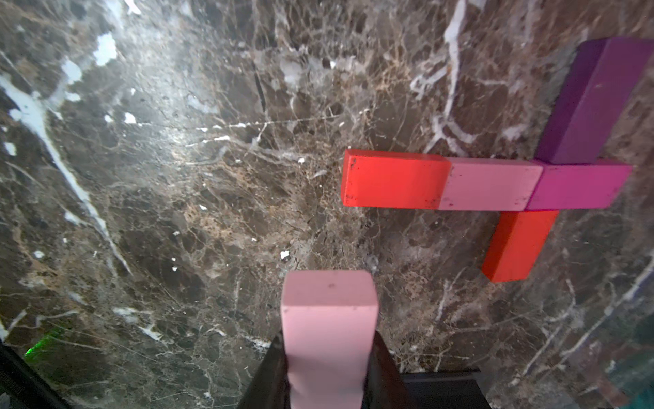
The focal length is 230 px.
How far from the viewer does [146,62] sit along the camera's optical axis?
112 millimetres

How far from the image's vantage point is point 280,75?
4.69 inches

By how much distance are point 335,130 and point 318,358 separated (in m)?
0.11

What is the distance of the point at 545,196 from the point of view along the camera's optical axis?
149mm

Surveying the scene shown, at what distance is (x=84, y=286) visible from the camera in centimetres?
16.6

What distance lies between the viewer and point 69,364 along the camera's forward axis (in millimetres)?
200

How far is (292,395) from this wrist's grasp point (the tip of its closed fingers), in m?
0.02

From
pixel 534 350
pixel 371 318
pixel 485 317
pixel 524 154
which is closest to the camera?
pixel 371 318

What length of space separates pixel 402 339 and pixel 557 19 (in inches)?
9.53

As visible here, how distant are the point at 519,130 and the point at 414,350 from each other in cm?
20.6

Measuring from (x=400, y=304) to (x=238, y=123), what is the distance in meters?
0.19

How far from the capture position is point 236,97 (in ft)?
0.40

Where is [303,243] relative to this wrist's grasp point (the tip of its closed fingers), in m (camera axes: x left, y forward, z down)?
(0.016, 0.071, -0.028)

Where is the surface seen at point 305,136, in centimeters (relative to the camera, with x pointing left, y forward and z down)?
(1.1, 13.4, -4.0)

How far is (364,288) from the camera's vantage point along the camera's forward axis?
73 mm

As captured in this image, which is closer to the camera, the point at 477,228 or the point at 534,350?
the point at 477,228

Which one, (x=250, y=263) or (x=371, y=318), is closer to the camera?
(x=371, y=318)

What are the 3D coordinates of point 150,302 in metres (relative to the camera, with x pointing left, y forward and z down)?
(0.135, 0.178, 0.067)

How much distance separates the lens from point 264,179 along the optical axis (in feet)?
0.47

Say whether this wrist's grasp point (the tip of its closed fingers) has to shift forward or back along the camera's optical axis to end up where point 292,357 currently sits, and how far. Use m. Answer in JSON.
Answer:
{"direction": "back", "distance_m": 0.018}

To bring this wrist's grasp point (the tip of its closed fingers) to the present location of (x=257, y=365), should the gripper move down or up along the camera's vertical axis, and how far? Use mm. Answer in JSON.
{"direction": "down", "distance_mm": 91}

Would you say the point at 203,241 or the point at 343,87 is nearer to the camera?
the point at 343,87

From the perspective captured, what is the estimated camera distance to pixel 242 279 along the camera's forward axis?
17.6 cm

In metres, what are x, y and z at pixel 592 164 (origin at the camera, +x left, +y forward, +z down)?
(-0.168, 0.144, -0.026)

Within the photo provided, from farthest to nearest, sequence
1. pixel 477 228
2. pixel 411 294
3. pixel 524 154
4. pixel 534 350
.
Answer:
1. pixel 534 350
2. pixel 411 294
3. pixel 477 228
4. pixel 524 154

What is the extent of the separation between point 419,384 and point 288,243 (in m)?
0.22

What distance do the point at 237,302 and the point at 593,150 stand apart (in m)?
0.26
